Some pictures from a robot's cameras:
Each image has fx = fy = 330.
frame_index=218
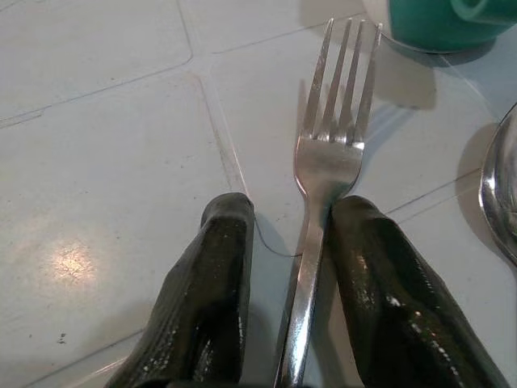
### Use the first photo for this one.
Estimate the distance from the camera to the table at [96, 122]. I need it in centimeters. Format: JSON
{"estimate_cm": 13.3}

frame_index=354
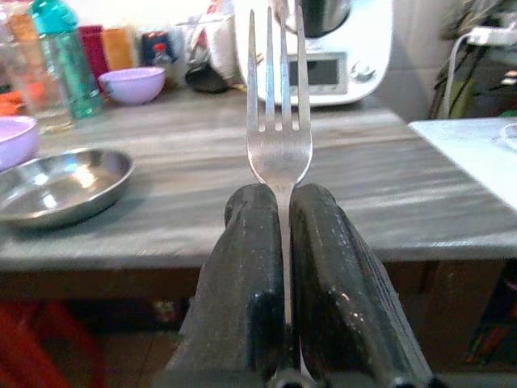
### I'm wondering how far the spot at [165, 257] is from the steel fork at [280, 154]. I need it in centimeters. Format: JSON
{"estimate_cm": 19.2}

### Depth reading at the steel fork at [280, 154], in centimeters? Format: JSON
{"estimate_cm": 12.0}

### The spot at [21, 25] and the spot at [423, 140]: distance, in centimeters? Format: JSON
{"estimate_cm": 74.0}

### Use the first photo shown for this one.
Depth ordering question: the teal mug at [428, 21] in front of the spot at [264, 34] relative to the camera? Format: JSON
{"estimate": true}

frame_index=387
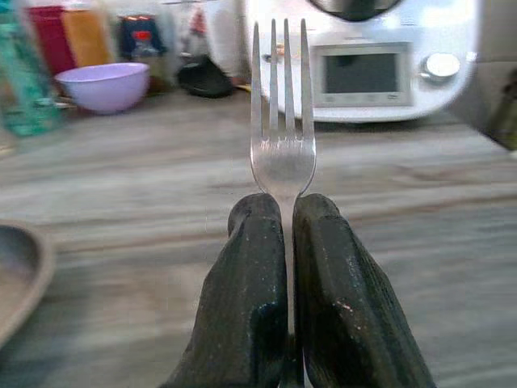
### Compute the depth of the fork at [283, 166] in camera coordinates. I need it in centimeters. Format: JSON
{"estimate_cm": 11.3}

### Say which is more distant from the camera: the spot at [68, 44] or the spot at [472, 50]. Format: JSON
{"estimate": "spot at [68, 44]"}

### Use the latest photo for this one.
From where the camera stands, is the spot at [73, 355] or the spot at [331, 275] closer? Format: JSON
{"estimate": "spot at [331, 275]"}

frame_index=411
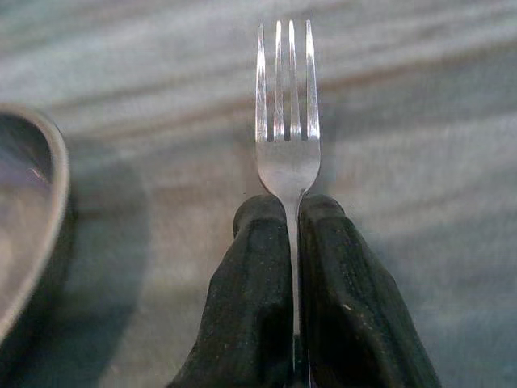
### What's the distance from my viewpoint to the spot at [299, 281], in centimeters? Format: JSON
{"estimate_cm": 8.4}

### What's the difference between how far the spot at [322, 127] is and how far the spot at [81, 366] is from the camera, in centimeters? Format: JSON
{"estimate_cm": 3.6}

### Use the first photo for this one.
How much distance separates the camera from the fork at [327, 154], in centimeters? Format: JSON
{"estimate_cm": 11.6}

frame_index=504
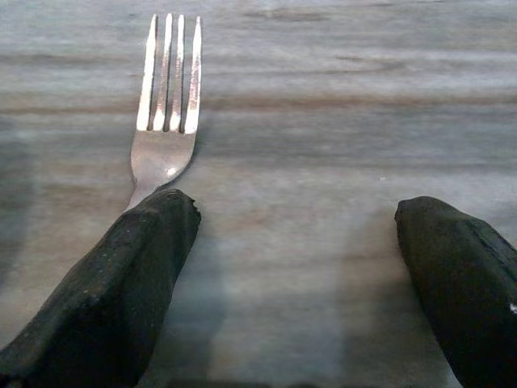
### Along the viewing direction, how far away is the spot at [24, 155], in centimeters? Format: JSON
{"estimate_cm": 10.8}

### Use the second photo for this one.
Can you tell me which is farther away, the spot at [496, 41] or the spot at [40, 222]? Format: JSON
{"estimate": "spot at [496, 41]"}

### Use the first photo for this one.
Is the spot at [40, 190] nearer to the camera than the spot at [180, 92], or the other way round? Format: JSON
{"estimate": "spot at [40, 190]"}

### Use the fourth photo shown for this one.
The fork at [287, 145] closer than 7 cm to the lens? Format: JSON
{"estimate": false}

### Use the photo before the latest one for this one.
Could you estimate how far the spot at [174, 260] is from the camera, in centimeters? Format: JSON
{"estimate_cm": 10.2}

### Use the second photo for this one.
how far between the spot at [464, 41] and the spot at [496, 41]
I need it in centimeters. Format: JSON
{"estimate_cm": 7.2}

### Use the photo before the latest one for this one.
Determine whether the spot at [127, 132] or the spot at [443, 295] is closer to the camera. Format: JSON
{"estimate": "spot at [443, 295]"}

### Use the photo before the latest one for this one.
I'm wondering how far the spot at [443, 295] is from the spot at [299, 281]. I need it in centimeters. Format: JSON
{"estimate_cm": 3.7}

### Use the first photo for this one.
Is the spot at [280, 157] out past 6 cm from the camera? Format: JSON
{"estimate": true}

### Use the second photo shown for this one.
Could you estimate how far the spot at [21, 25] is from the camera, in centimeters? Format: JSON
{"estimate_cm": 61.8}

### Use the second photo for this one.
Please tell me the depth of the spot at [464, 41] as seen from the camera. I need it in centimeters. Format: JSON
{"estimate_cm": 64.7}

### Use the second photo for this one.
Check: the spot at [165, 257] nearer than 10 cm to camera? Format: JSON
{"estimate": false}

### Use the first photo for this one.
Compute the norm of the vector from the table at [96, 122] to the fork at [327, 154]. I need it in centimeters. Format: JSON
{"estimate_cm": 9.3}

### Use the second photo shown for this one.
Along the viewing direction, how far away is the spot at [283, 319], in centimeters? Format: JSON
{"estimate_cm": 6.3}

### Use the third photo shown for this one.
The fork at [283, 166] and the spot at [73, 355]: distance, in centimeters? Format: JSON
{"estimate_cm": 14.3}

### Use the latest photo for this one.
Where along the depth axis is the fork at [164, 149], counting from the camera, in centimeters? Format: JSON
{"estimate_cm": 11.1}

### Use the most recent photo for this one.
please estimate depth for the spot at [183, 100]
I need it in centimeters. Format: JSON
{"estimate_cm": 12.5}

